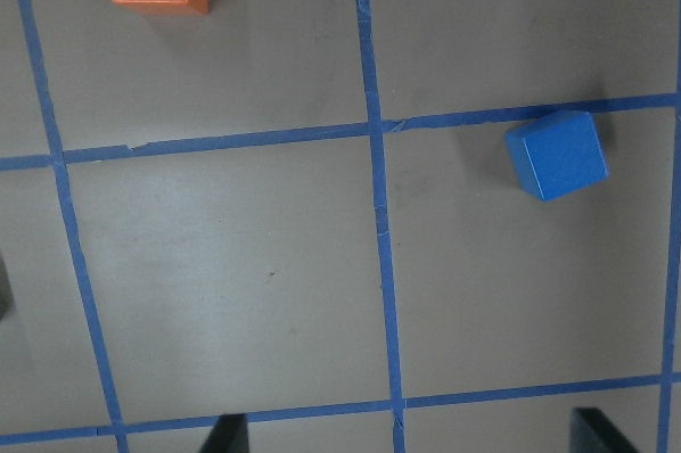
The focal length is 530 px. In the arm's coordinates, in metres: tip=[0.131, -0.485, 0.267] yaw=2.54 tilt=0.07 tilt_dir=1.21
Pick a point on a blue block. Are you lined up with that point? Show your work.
Blue block: at (558, 157)
Going straight down, the gripper lands at: (376, 243)
Offset right in the image ≈ 0.125 m
Offset up in the image ≈ 0.069 m
Image right, in the arm's axes = (cos(yaw), sin(yaw)) = (cos(2.54), sin(2.54)) = (-0.824, 0.566)
Image up, in the arm's axes = (-sin(yaw), cos(yaw)) = (-0.566, -0.824)
Move = offset right · image right + offset up · image up = 0.125 · (-0.824, 0.566) + 0.069 · (-0.566, -0.824) = (-0.142, 0.014) m
Goal = tip + move = (0.131, -0.485) + (-0.142, 0.014) = (-0.011, -0.471) m
Length of the move = √((-0.142)² + 0.014²) = 0.143 m
Lined up (within 0.02 m)? 0.143 ≥ 0.02, so no
